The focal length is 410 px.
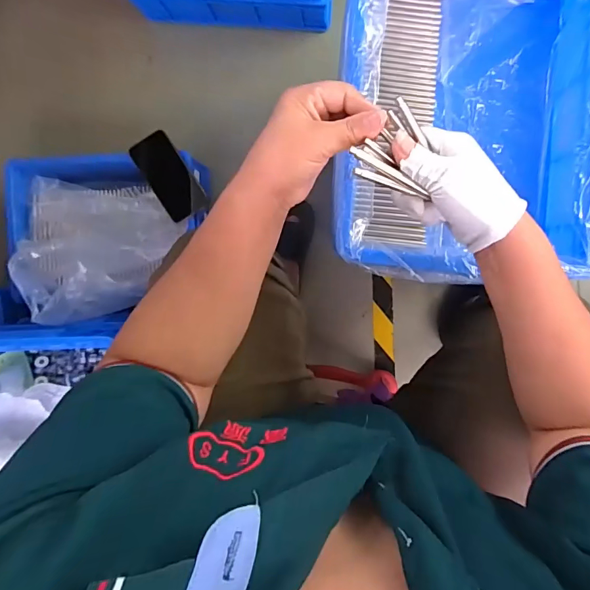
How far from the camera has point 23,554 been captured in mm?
201

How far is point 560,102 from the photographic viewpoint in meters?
0.47

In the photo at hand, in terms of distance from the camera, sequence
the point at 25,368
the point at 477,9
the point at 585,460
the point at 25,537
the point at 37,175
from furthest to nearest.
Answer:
the point at 37,175 → the point at 25,368 → the point at 477,9 → the point at 585,460 → the point at 25,537

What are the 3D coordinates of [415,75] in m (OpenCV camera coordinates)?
(0.160, -0.289, 0.488)

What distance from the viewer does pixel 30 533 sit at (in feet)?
0.69

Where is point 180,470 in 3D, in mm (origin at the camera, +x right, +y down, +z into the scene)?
(-61, 96, 255)

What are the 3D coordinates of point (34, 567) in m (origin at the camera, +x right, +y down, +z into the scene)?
(-0.101, 0.107, 0.196)

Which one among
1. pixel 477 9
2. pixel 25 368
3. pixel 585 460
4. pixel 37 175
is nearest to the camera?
pixel 585 460

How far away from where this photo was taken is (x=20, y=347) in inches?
25.50

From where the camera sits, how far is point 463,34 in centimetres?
49.8

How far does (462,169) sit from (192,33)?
0.78 meters

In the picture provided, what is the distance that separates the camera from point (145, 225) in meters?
0.78

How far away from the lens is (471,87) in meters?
0.50

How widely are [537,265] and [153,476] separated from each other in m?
0.29

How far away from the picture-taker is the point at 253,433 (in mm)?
303

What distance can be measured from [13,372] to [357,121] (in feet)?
1.99

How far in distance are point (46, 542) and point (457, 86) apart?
23.40 inches

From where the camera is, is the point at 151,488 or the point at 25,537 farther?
the point at 151,488

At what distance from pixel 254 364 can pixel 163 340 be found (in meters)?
0.13

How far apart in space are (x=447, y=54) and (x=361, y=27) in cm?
17.1

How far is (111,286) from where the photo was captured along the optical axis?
71.2 cm

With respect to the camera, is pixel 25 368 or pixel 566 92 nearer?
pixel 566 92

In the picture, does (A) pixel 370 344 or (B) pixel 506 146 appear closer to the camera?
(B) pixel 506 146
